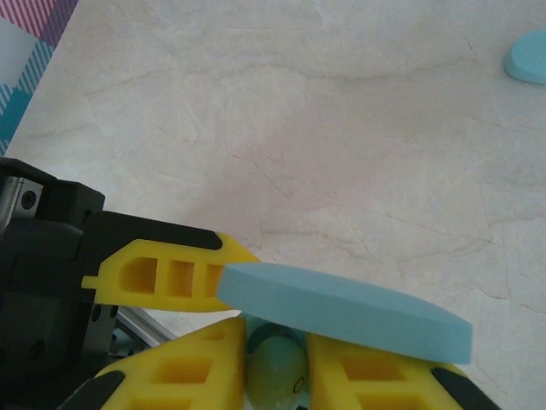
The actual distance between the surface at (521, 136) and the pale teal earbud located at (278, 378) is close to 36.5cm.
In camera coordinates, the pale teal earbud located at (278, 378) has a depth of 8.0cm.
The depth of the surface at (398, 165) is 36.0cm.
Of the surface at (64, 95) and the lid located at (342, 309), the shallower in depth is the lid located at (342, 309).
